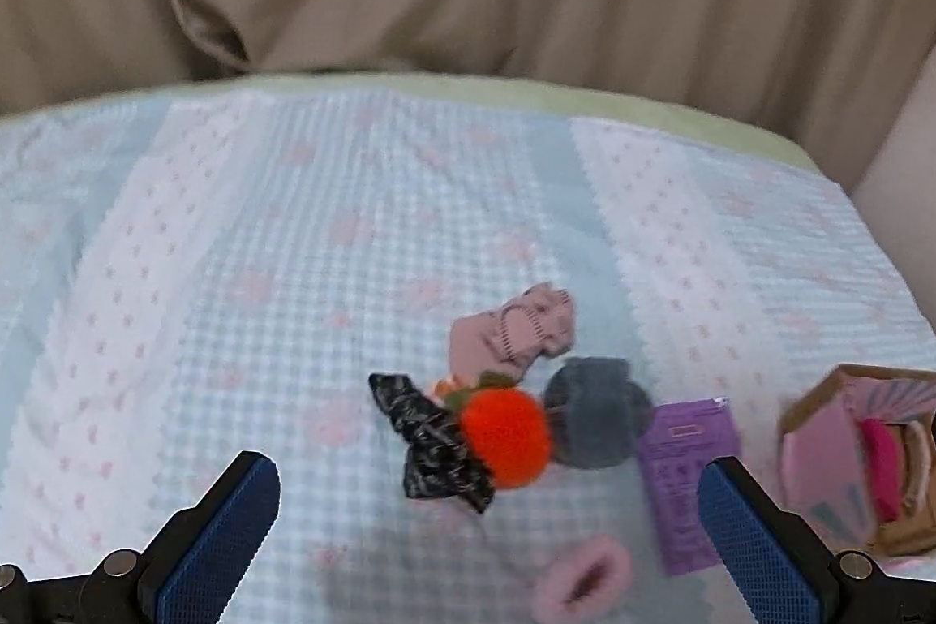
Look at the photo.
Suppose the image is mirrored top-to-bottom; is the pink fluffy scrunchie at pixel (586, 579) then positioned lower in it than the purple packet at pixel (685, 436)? no
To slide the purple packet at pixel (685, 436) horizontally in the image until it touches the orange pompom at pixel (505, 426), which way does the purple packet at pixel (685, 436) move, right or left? left
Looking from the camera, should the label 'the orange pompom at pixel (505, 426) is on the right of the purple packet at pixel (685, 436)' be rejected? yes
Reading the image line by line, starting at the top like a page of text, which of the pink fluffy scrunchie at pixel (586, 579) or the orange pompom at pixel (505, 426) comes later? the pink fluffy scrunchie
